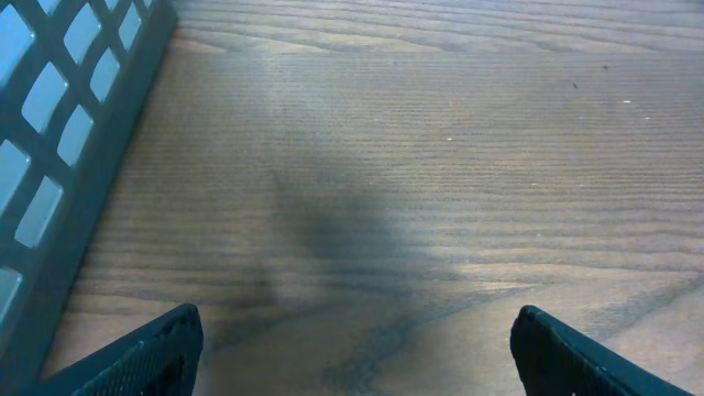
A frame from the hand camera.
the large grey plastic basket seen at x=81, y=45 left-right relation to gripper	left
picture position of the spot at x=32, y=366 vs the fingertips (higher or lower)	lower
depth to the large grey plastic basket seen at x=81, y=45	146 mm
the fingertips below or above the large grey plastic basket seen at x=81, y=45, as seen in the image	below
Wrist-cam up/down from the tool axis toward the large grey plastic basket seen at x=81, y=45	up
